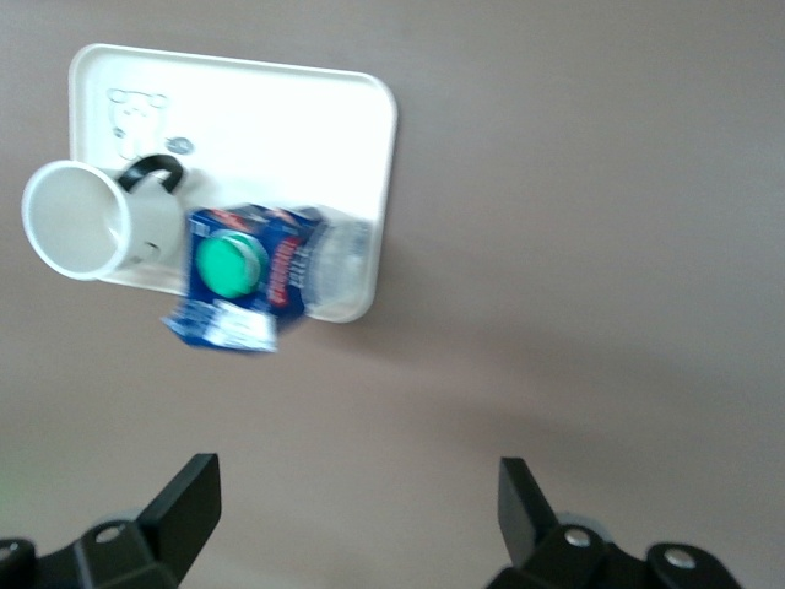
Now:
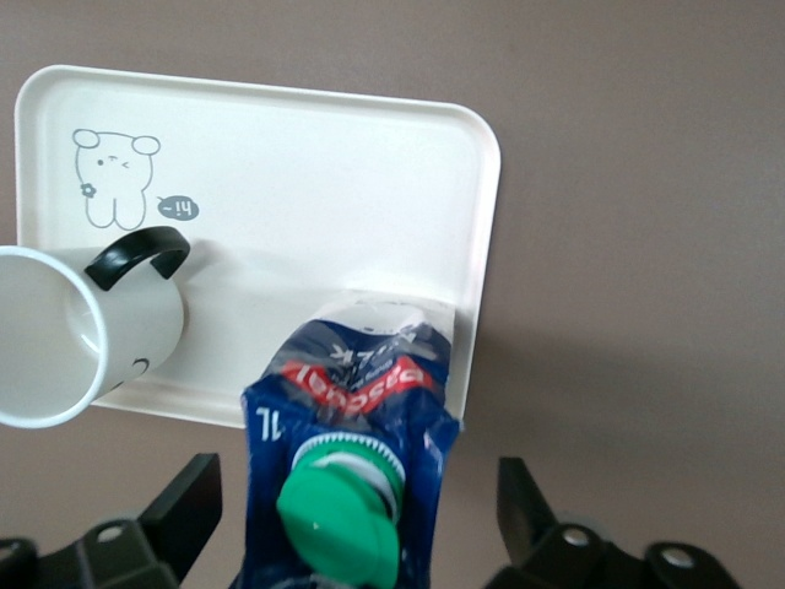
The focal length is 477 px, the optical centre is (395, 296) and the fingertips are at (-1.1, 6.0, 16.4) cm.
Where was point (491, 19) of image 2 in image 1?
[390, 12]
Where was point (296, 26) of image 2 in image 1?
[258, 17]
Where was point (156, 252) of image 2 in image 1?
[161, 171]
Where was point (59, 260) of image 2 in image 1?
[100, 171]
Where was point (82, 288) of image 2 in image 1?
[114, 189]
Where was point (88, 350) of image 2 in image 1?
[112, 238]
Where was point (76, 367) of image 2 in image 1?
[103, 247]
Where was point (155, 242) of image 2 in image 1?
[160, 164]
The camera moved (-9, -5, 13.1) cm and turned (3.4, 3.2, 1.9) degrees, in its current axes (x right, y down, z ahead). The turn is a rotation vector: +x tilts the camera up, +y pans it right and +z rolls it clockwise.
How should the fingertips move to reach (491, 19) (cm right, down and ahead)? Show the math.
Same point in image 1: (390, 12)
Lens distortion: small
Without the rotation = (390, 12) rotated by (-3.4, -3.2, -1.9) degrees = (355, 49)
Shift in x = 355 − 491 = -136 px
Pixels from centre = 355 − 395 = -40 px
Depth = (focal length × move right − pixels from centre × move ahead) / shift = (477 × (-9) − (-40) × 13.1) / (-136) = (-4293 − (-524)) / (-136) = -3769 / (-136) = 27.7 cm
Right of the camera ≈ 5.6 cm
Down from the camera ≈ -16.3 cm
From the fingertips = (right, down, depth) − fingertips = (5.6, -16.3, 27.7) − (-1.1, 6.0, 16.4) = (6.7, -22.3, 11.3) cm
Would the fingertips close on that exact spot? no
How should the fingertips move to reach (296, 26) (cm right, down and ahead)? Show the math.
Same point in image 1: (258, 17)
Lens distortion: small
Without the rotation = (258, 17) rotated by (-3.4, -3.2, -1.9) degrees = (225, 54)
Shift in x = 225 − 296 = -71 px
Pixels from centre = 225 − 395 = -170 px
Depth = (focal length × move right − pixels from centre × move ahead) / shift = (477 × (-9) − (-170) × 13.1) / (-71) = (-4293 − (-2227)) / (-71) = -2066 / (-71) = 29.1 cm
Right of the camera ≈ -6.1 cm
Down from the camera ≈ -16.7 cm
From the fingertips = (right, down, depth) − fingertips = (-6.1, -16.7, 29.1) − (-1.1, 6.0, 16.4) = (-5.0, -22.7, 12.7) cm
Would the fingertips close on that exact spot? no
